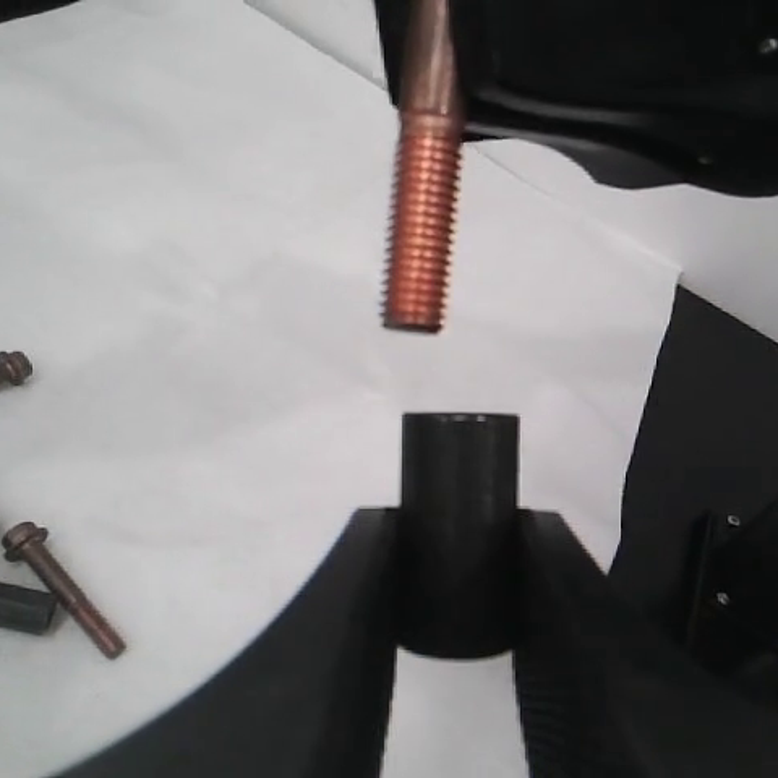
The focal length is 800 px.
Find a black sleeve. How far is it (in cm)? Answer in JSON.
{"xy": [459, 537], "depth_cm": 11.0}
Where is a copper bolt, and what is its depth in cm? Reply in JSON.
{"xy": [420, 227], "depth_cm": 11.7}
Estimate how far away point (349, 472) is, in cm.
46.5
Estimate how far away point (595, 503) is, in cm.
52.3
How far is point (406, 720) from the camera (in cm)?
38.0
